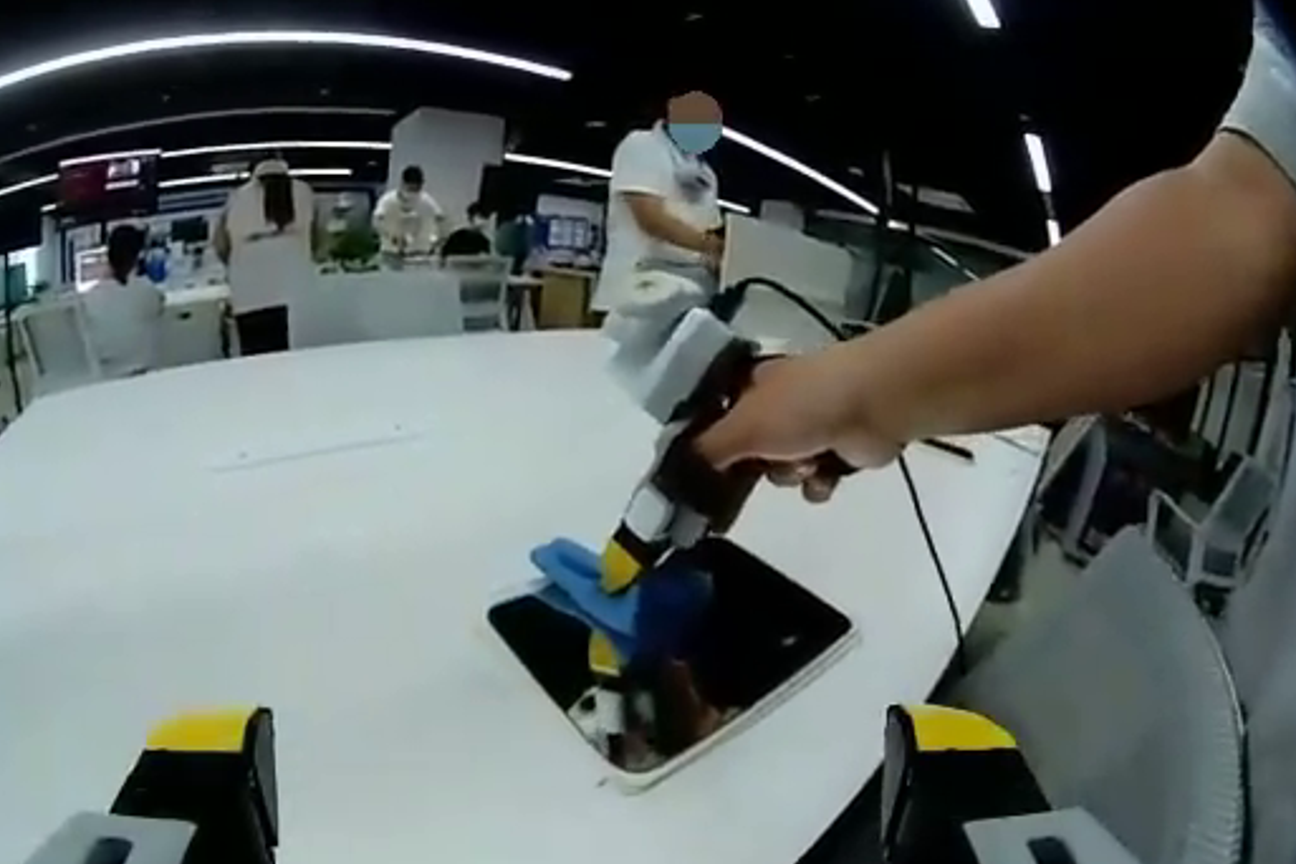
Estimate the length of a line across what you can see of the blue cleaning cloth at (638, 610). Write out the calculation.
Real span ~ 10.9 cm
Edges: (544, 589), (694, 624)
Span in pixels = sqrt((694 - 544)**2 + (624 - 589)**2) = 154 px
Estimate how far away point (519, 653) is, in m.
0.33
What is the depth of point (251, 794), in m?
0.07
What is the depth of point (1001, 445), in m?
0.96
